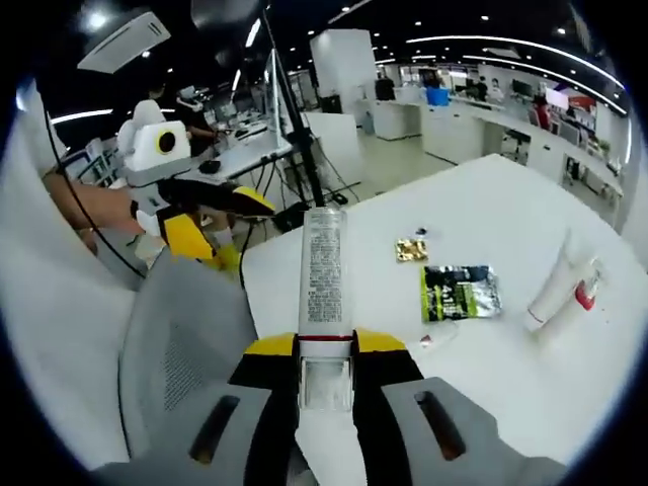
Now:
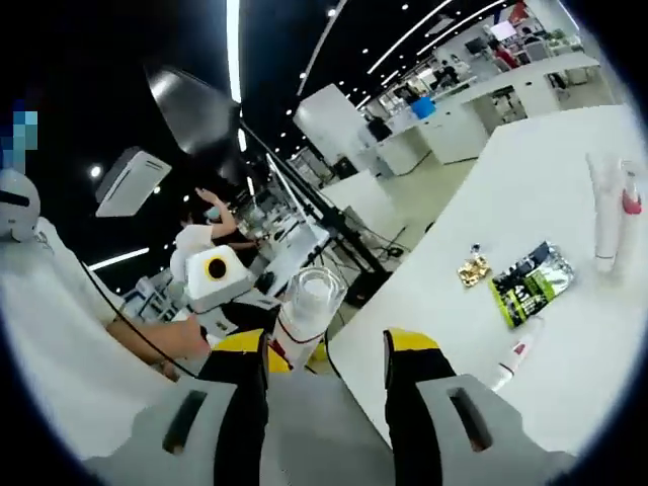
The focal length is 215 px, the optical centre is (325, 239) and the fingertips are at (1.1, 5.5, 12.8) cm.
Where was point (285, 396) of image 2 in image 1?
[185, 282]
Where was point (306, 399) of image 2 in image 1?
[202, 294]
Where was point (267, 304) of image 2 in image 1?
[212, 181]
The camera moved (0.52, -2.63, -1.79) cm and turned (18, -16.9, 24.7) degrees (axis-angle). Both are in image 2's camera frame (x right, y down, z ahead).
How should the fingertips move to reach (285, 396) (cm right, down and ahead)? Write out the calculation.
In image 1: (185, 282)
Lens distortion: too large to triangulate
Depth by eye ≈ 27.5 cm
Right of the camera ≈ -6.6 cm
Down from the camera ≈ 25.6 cm
Offset = (right, down, depth) - fingertips = (-6.6, 25.6, 27.5) - (1.1, 5.5, 12.8) = (-7.7, 20.1, 14.7) cm
Is that point where the fingertips would close? no
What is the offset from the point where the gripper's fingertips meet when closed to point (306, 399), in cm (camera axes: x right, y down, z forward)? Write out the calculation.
In image 1: (202, 294)
Lens distortion: too large to triangulate
Depth by eye ≈ 28.5 cm
Right of the camera ≈ -3.2 cm
Down from the camera ≈ 26.9 cm
Offset = (right, down, depth) - fingertips = (-3.2, 26.9, 28.5) - (1.1, 5.5, 12.8) = (-4.3, 21.4, 15.7) cm
Is that point where the fingertips would close? no
